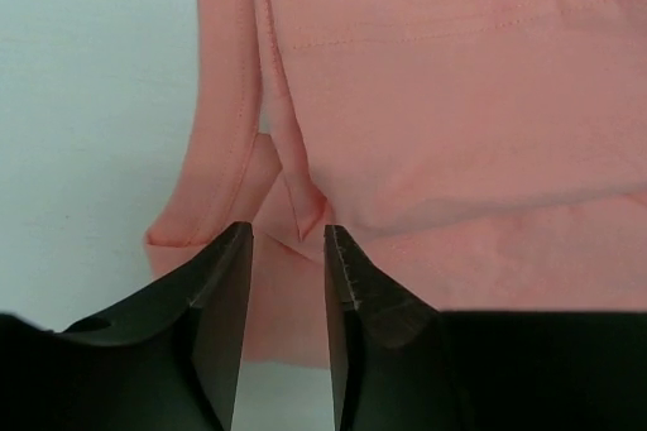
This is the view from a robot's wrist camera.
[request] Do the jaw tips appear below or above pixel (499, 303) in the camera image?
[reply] Above
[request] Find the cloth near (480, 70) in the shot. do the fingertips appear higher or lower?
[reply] Lower
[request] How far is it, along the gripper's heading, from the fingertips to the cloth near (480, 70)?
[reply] 8.4 cm
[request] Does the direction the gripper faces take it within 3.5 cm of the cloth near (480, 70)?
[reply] No
